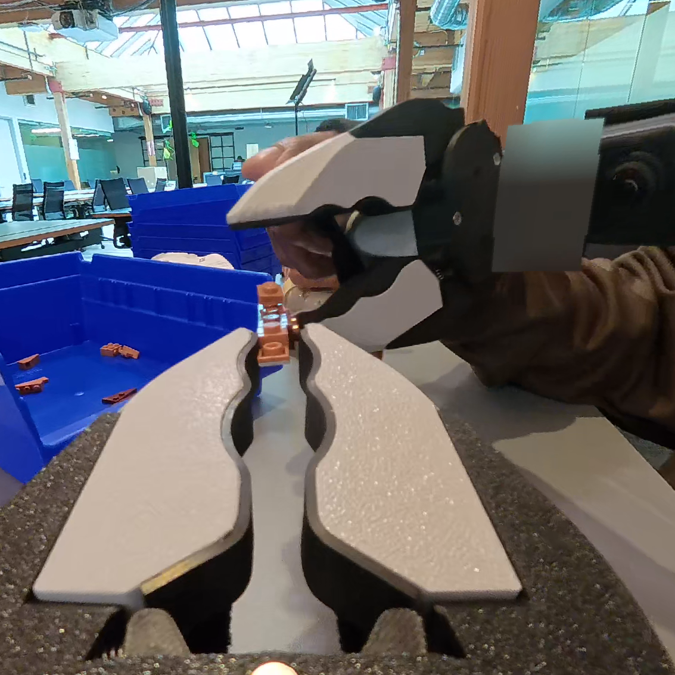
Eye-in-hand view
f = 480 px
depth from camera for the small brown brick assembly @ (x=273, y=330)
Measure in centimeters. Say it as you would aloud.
Thirteen centimetres

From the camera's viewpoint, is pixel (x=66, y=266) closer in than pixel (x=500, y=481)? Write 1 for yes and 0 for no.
0

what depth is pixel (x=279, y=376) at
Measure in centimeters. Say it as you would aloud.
Forty-five centimetres

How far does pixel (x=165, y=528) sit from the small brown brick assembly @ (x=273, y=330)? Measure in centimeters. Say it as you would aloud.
Seven centimetres

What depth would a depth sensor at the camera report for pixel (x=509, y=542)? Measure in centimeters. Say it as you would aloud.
Seven centimetres

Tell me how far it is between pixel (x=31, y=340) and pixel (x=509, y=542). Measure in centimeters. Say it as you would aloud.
Fifty-three centimetres

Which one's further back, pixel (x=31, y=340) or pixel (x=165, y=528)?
Pixel (x=31, y=340)

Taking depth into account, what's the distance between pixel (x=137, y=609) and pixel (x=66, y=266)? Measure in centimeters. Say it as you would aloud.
Fifty-three centimetres

